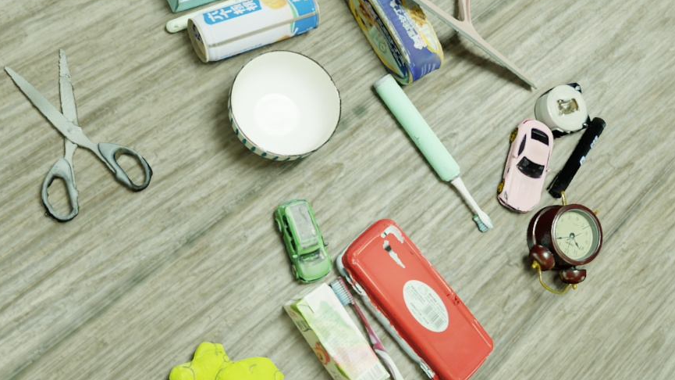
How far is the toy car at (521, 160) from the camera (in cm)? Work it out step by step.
Edges: (538, 120), (515, 211)
Actual size across the line of sight ≈ 11.9 cm
Size in pixels = √((538 − 515)² + (211 − 120)²) = 94 px
Focal length ≈ 720 px
Distance from the camera = focal length × actual size ÷ size in pixels = 720 × 11.9 ÷ 94 = 91.1 cm
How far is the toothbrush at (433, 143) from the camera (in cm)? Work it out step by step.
Edges: (380, 78), (491, 228)
Actual size across the line of sight ≈ 22.3 cm
Size in pixels = √((491 − 380)² + (228 − 78)²) = 187 px
Distance from the camera = focal length × actual size ÷ size in pixels = 720 × 22.3 ÷ 187 = 85.9 cm
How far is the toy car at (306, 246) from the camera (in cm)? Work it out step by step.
Edges: (289, 201), (317, 280)
Actual size across the line of sight ≈ 9.0 cm
Size in pixels = √((317 − 289)² + (280 − 201)²) = 84 px
Distance from the camera = focal length × actual size ÷ size in pixels = 720 × 9.0 ÷ 84 = 77.1 cm
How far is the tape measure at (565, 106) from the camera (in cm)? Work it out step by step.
Edges: (535, 118), (585, 102)
Actual size across the line of sight ≈ 6.9 cm
Size in pixels = √((585 − 535)² + (118 − 102)²) = 52 px
Distance from the camera = focal length × actual size ÷ size in pixels = 720 × 6.9 ÷ 52 = 95.5 cm
